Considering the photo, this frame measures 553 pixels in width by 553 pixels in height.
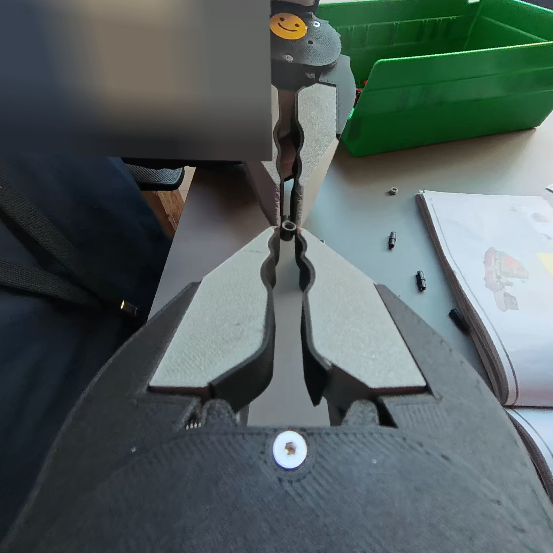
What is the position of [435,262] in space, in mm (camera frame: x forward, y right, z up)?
(232, 136, 13)

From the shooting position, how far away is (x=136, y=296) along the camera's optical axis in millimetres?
235

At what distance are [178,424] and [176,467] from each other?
0.01 meters

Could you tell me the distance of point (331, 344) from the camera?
0.07m

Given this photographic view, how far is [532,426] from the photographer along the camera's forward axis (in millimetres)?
154

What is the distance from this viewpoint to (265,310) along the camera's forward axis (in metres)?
0.09

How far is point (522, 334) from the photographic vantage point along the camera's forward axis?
17.8 cm

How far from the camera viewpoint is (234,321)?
0.08 meters

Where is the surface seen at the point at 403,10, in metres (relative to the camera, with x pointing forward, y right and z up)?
(0.357, 0.178, 0.373)

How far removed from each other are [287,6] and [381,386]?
240mm

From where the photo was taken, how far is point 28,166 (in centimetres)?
17.3

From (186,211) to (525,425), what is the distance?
0.30 metres

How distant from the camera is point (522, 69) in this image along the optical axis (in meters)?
0.26

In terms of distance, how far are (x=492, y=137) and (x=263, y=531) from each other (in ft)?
1.50

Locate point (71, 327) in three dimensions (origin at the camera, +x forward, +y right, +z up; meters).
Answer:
(0.187, -0.129, -0.031)

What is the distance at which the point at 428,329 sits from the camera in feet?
0.26

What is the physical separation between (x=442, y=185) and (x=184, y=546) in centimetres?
33.7

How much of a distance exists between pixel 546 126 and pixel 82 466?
0.55 m
